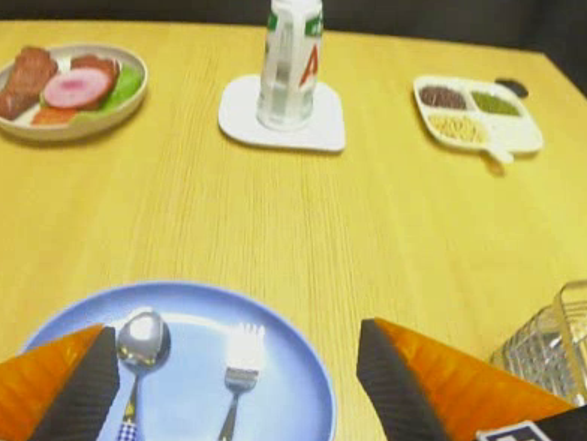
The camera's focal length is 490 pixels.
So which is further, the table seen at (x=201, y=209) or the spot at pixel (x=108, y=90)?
spot at pixel (x=108, y=90)
